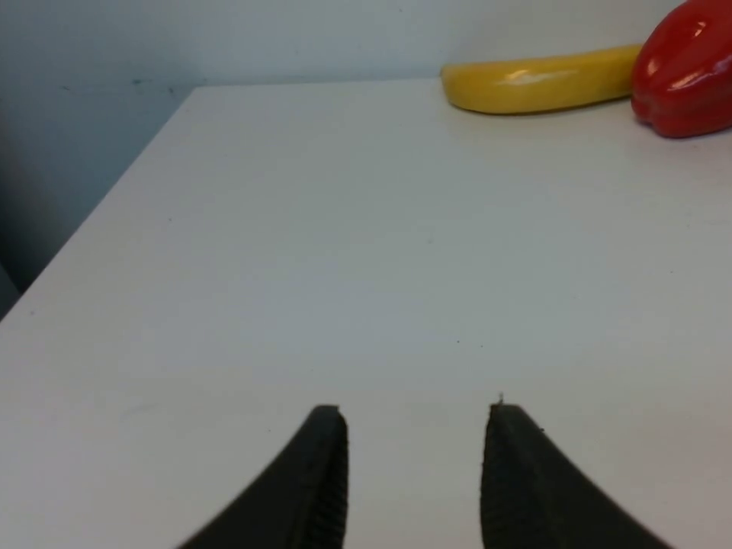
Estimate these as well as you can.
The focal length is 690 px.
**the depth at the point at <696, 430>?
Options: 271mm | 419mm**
271mm

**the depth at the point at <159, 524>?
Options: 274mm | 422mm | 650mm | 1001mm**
274mm

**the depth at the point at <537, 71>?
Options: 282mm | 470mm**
470mm

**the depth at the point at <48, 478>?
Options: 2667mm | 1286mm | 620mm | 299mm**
299mm

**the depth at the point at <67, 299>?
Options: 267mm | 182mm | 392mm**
392mm

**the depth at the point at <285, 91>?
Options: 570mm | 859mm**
570mm

